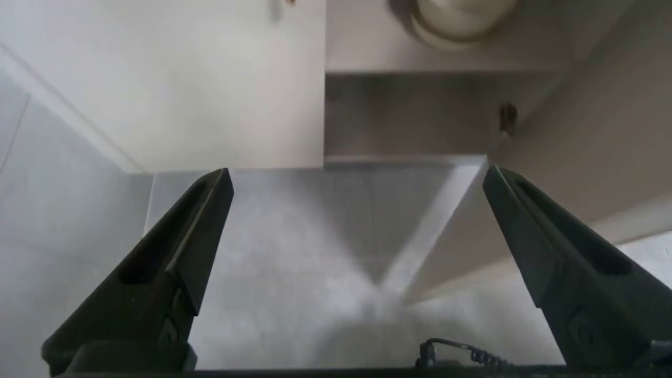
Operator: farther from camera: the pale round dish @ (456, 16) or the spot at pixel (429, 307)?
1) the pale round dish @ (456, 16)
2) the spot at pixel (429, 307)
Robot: 2
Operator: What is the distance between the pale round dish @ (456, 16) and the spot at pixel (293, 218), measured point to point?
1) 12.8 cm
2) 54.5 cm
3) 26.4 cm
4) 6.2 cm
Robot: 2
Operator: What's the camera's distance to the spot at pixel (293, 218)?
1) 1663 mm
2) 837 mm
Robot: 2
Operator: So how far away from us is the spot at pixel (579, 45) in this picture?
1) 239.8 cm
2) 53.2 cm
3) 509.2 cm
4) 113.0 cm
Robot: 2
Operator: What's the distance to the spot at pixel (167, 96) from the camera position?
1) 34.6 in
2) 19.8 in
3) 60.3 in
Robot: 2
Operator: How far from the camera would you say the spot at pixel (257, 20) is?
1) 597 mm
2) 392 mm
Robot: 2
